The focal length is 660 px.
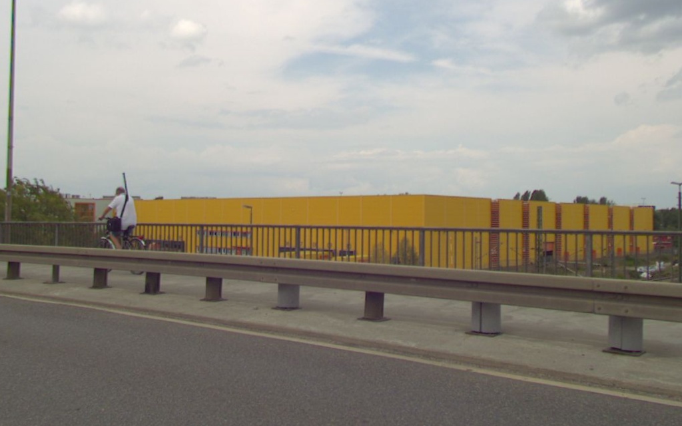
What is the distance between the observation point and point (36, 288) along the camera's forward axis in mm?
9839

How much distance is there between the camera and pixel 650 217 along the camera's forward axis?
8.46m

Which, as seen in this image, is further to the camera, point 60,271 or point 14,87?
point 14,87

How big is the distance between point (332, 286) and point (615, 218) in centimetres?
378

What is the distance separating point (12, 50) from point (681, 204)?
143 ft

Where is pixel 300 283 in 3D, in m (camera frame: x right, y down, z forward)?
(-0.61, 1.01, 9.87)

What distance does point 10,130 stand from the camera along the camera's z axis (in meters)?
17.5

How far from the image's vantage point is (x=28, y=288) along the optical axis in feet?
32.0

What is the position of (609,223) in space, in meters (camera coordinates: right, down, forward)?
(3.41, 0.12, 8.73)

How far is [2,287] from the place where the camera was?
32.7 feet

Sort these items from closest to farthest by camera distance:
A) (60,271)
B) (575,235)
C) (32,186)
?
(575,235), (60,271), (32,186)

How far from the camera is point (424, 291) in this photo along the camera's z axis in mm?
9112

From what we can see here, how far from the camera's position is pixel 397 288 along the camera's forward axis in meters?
9.30

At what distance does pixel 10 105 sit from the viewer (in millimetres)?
17492

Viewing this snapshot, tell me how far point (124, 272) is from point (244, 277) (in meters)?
2.35

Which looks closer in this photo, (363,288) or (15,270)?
(363,288)

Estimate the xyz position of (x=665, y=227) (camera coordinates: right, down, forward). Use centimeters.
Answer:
(393, 16, 835)

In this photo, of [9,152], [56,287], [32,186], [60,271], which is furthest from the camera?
[32,186]

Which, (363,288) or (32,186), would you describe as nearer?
(363,288)

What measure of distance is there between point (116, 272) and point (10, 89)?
30.0 feet

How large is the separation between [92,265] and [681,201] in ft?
145

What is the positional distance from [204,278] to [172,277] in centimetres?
56

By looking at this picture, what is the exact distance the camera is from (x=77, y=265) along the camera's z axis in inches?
507
